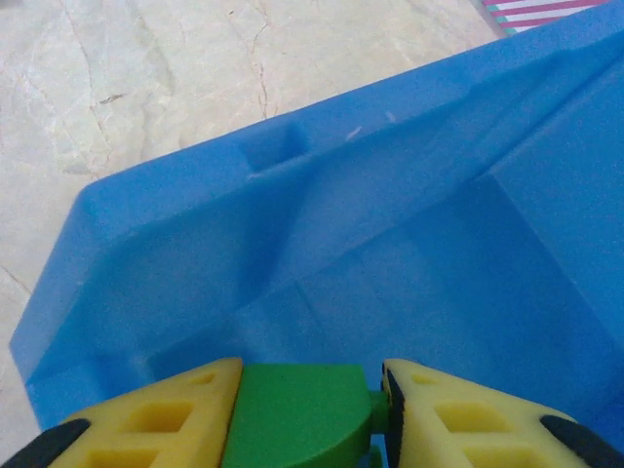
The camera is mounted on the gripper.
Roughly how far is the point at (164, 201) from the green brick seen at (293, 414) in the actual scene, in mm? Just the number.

48

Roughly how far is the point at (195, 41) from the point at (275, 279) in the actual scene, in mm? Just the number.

148

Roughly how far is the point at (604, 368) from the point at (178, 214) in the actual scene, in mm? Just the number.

222

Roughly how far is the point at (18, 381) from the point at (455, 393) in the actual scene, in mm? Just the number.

153

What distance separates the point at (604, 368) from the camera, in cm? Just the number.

18.9

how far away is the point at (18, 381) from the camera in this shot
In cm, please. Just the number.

14.0

